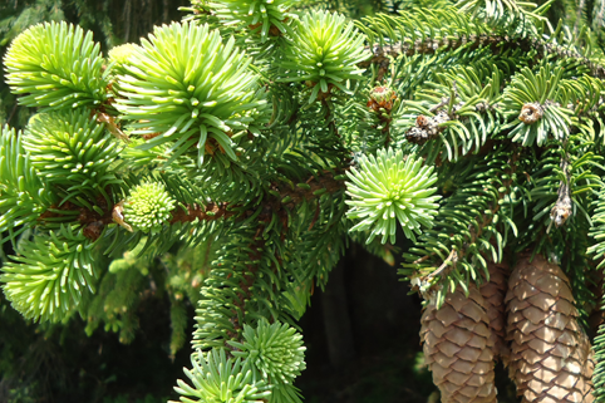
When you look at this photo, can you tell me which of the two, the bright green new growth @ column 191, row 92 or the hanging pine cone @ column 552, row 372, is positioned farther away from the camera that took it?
The more distant is the hanging pine cone.
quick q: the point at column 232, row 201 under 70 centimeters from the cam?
yes
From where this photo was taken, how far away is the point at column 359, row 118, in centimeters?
Around 33 centimeters.
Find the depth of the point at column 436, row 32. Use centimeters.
Looks like 37 centimeters.
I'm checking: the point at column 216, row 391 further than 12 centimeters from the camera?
yes
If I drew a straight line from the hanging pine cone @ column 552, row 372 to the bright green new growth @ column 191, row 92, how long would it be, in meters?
Just about 0.22 meters.
